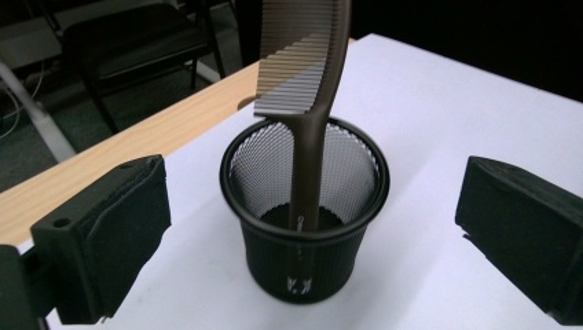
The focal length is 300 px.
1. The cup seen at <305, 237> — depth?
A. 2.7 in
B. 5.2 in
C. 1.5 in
B.
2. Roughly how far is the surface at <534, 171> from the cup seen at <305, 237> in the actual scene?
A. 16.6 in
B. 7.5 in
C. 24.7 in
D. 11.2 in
D.
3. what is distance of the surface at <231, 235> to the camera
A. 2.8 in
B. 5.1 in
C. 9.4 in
C.
